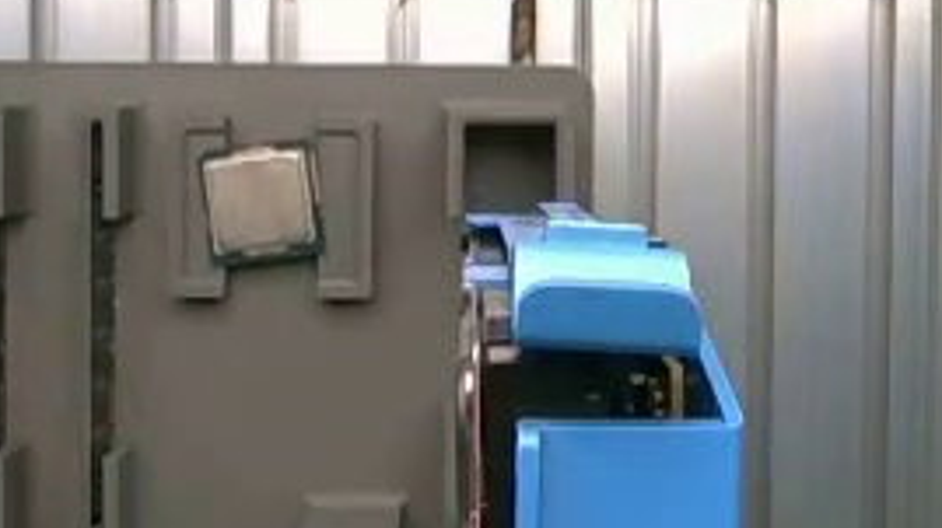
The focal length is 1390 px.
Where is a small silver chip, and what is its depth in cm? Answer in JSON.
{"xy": [257, 201], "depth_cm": 44.1}
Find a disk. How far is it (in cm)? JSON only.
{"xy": [488, 512], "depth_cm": 11.9}
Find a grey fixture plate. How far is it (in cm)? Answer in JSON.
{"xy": [162, 463], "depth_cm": 45.4}
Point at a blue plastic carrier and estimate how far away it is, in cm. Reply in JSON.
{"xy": [625, 512], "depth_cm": 11.4}
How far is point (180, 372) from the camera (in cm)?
45.4
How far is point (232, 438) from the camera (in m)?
0.455
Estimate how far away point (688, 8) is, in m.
0.463
